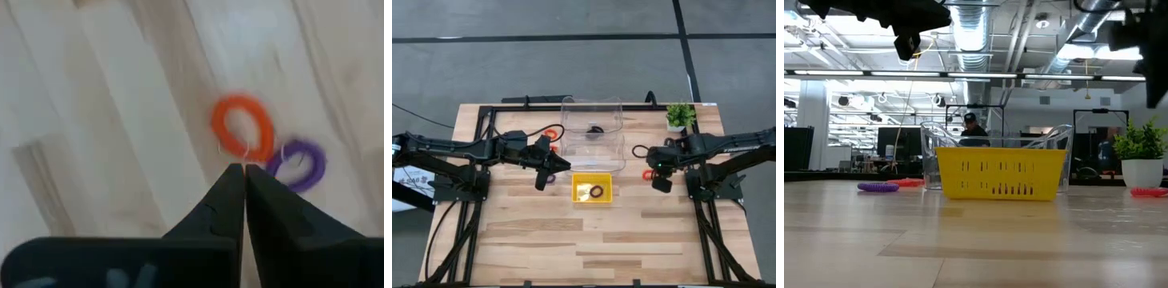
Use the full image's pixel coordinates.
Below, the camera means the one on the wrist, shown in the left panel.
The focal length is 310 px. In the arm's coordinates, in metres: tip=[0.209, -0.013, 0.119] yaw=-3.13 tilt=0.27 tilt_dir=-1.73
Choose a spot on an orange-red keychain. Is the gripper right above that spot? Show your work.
Orange-red keychain: at (242, 127)
Spot straight below the gripper: (220, 131)
Gap right in the picture ≈ 0.018 m
Gap up in the picture ≈ 0.003 m
Picture right, in the arm's axes = (cos(yaw), sin(yaw)) = (cos(-3.13), sin(-3.13)) = (-1.000, -0.012)
Picture up, in the arm's axes = (-sin(yaw), cos(yaw)) = (0.012, -1.000)
Move = gap right × picture right + gap up × picture up = 0.018 × (-1.000, -0.012) + 0.003 × (0.012, -1.000) = (-0.018, -0.003) m
Target = tip + move = (0.209, -0.013) + (-0.018, -0.003) = (0.191, -0.016) m
Length of the move = √((-0.018)² + (-0.003)²) = 0.018 m
Lined up (within 0.02 m)? 0.018 < 0.02, so yes
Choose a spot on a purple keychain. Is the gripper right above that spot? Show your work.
Purple keychain: at (298, 163)
Spot straight below the gripper: (220, 131)
Gap right in the picture ≈ 0.064 m
Gap up in the picture ≈ -0.027 m
Picture right, in the arm's axes = (cos(yaw), sin(yaw)) = (cos(-3.13), sin(-3.13)) = (-1.000, -0.012)
Picture up, in the arm's axes = (-sin(yaw), cos(yaw)) = (0.012, -1.000)
Move = gap right × picture right + gap up × picture up = 0.064 × (-1.000, -0.012) + (-0.027) × (0.012, -1.000) = (-0.064, 0.026) m
Target = tip + move = (0.209, -0.013) + (-0.064, 0.026) = (0.145, 0.013) m
Length of the move = √((-0.064)² + 0.026²) = 0.069 m
Lined up (within 0.02 m)? 0.069 ≥ 0.02, so no
